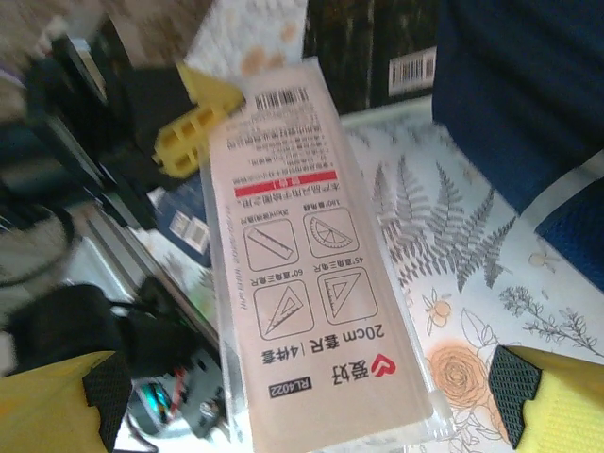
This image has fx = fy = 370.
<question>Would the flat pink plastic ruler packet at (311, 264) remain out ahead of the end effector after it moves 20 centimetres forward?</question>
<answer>nope</answer>
